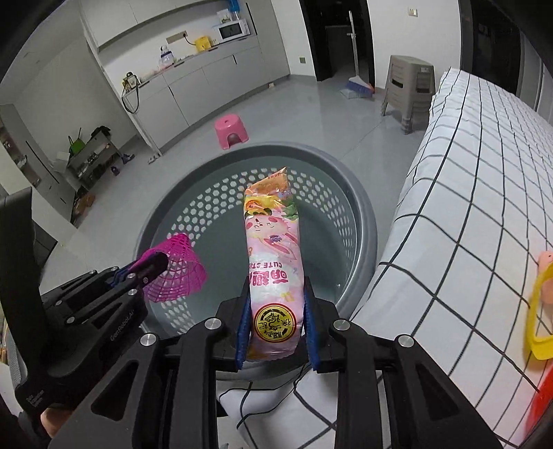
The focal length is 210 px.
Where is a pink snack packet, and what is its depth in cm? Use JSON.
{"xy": [271, 220], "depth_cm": 13.0}
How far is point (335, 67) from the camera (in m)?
2.201
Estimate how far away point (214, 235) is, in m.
0.334
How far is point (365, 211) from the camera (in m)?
0.163
